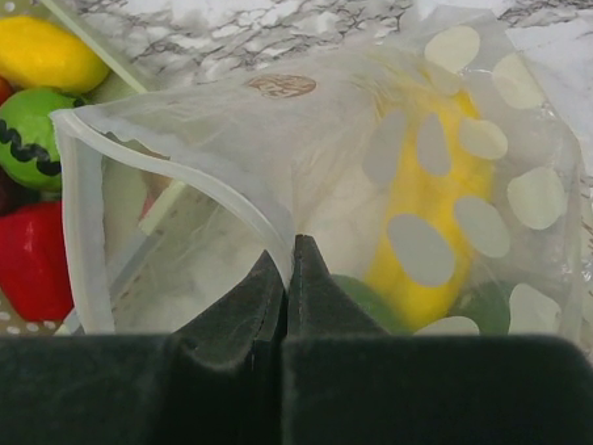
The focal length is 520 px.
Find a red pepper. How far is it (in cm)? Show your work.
Location: (25, 255)
Opposite edges: (19, 209), (33, 321)
Size in the image = √((33 − 19)² + (321 − 209)²) = 113 px
True size ≈ 8.2 cm
Distance = focal length × true size ÷ size in the image = 520 × 8.2 ÷ 113 = 37.7 cm
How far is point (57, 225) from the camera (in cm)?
36.8
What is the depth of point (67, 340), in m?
0.034
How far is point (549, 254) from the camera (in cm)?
29.5
